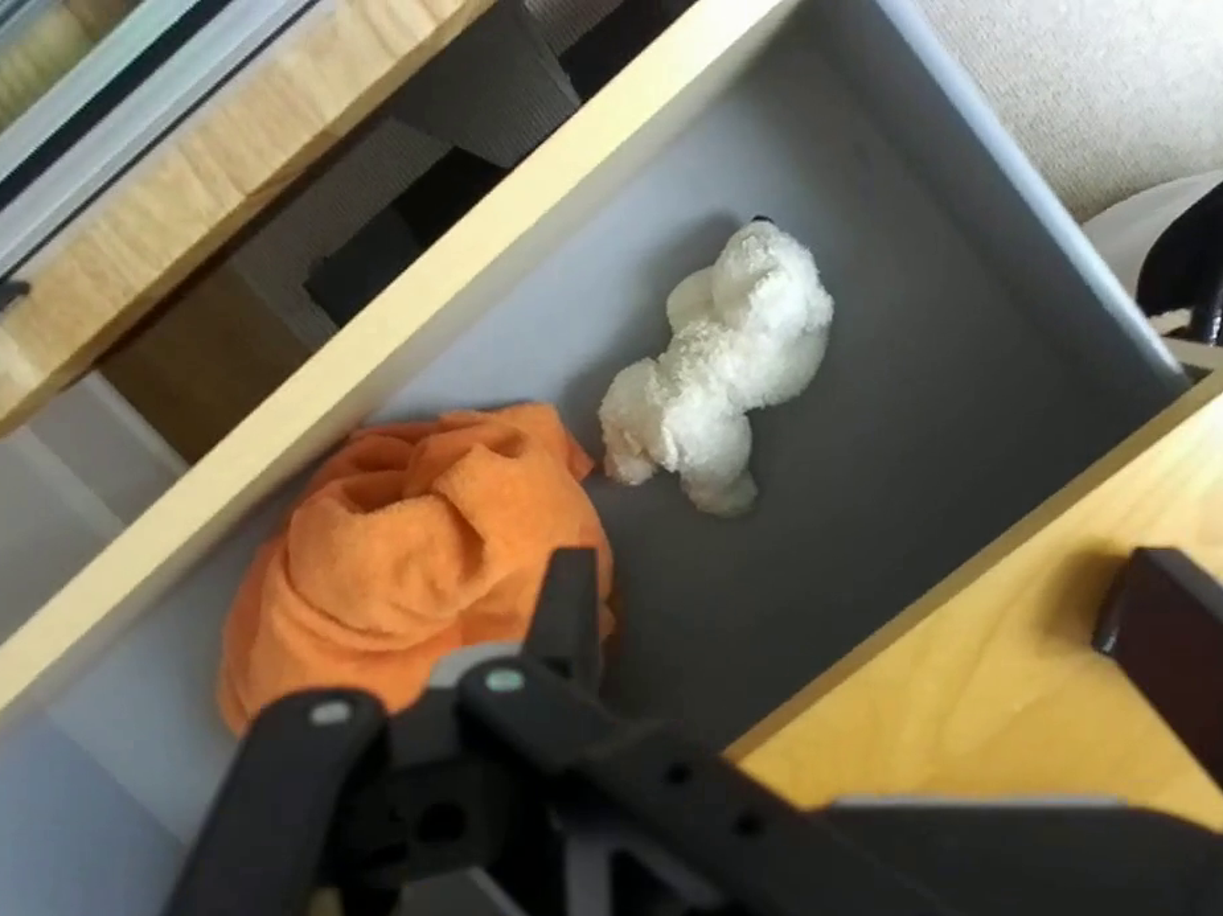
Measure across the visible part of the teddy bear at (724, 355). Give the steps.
Physical span ≈ 15.8 cm
Edges: (668, 471), (785, 231)
Apparent span = √((785 − 668)² + (471 − 231)²) = 267 px
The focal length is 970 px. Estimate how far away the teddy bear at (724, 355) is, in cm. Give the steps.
Depth = focal length × physical span ÷ apparent span = 970 × 15.8 ÷ 267 = 57.4 cm
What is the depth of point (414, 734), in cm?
11.3
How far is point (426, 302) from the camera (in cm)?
47.3
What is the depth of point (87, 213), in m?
0.46
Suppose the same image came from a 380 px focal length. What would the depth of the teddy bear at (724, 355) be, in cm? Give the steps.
Depth = focal length × physical span ÷ apparent span = 380 × 15.8 ÷ 267 = 22.5 cm
